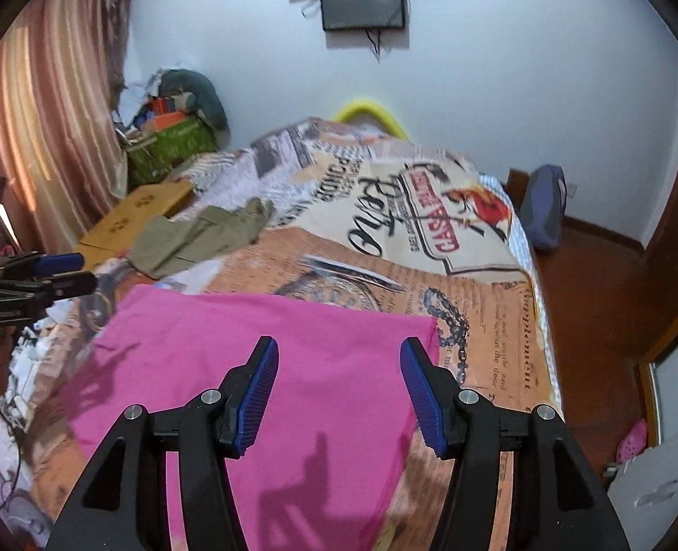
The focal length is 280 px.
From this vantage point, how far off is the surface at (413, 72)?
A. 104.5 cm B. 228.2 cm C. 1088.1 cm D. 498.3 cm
A. 104.5 cm
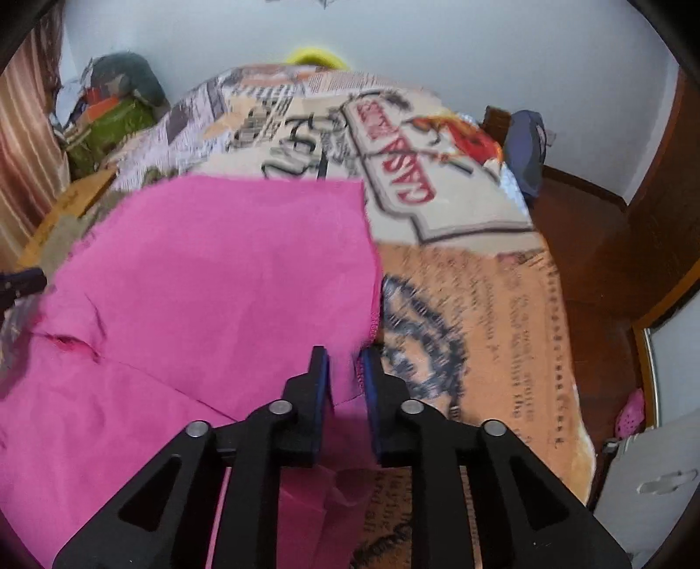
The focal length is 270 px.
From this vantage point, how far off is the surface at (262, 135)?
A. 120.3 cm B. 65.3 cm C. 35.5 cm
C. 35.5 cm
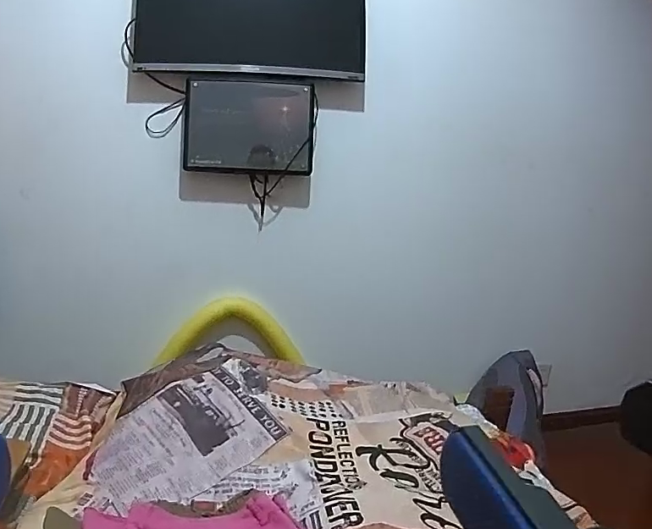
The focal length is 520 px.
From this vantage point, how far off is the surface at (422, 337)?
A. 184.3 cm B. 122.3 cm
A. 184.3 cm
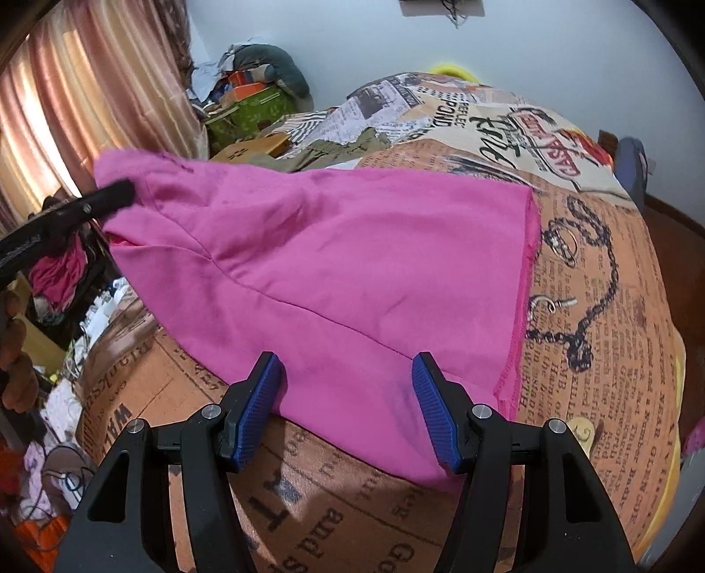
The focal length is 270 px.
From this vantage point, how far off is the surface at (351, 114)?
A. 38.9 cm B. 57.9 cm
B. 57.9 cm
